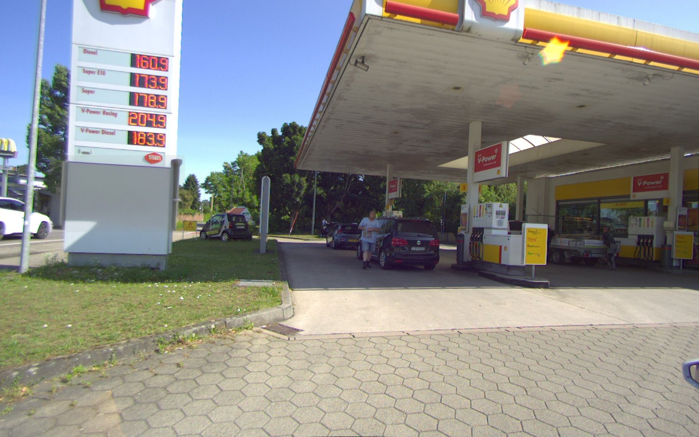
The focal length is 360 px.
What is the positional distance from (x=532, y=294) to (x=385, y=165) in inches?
557

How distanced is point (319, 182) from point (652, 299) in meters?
37.7

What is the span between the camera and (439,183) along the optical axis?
36.2 metres

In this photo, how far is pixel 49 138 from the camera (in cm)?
5302

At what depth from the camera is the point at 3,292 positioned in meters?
5.28

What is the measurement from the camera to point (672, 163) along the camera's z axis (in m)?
13.9

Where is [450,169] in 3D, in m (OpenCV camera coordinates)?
(6.19, -3.15, 22.58)

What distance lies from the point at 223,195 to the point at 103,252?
47.4 m

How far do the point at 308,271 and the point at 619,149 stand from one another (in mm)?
14414

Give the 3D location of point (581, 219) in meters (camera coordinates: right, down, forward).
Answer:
(13.88, -0.13, 21.69)

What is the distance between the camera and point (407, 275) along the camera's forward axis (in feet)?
32.8

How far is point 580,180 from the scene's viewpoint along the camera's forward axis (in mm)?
19547

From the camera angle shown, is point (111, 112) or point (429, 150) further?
point (429, 150)

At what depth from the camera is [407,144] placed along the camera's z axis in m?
16.3

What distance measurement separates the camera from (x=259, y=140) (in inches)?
1511

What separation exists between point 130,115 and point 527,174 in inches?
879

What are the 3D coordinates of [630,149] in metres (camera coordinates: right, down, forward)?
(11.64, -2.90, 15.01)

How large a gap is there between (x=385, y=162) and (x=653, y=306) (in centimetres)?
1528

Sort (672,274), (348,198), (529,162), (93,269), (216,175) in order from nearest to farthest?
(93,269)
(672,274)
(529,162)
(348,198)
(216,175)

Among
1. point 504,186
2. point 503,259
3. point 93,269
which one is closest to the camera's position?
point 93,269

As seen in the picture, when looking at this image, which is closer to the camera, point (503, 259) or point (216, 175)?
point (503, 259)

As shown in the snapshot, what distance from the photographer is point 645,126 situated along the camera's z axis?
1193cm

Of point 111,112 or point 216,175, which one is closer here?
point 111,112
